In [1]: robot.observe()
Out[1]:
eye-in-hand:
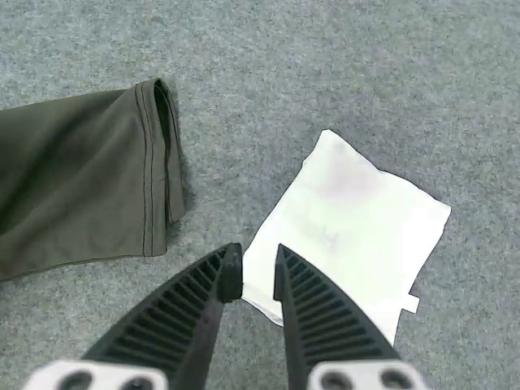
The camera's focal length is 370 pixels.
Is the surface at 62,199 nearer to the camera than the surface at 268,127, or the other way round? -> The surface at 62,199.
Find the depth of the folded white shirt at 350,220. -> 33.8 centimetres.
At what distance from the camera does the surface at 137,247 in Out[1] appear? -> 30.5 centimetres.
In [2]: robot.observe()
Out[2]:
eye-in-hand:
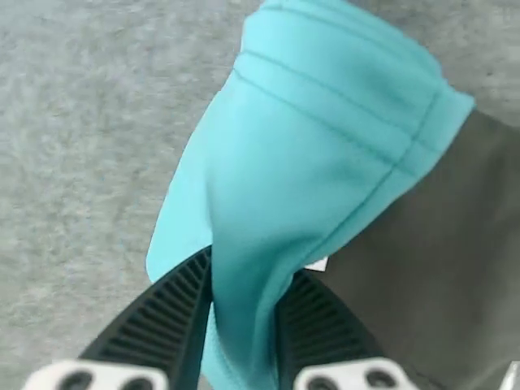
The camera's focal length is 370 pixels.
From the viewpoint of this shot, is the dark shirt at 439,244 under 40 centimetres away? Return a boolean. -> True
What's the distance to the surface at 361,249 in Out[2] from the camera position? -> 21.5 centimetres.
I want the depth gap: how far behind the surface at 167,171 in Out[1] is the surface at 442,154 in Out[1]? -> 6.0 centimetres.
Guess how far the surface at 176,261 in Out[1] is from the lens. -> 32.0 centimetres.
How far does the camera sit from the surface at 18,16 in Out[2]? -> 24.6 centimetres.
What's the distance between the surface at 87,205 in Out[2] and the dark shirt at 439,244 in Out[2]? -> 22.9 centimetres.
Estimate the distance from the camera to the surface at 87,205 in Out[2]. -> 25.5 centimetres.
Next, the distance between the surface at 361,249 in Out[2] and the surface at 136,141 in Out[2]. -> 16.5 centimetres.
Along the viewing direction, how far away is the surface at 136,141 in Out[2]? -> 25.2 centimetres.
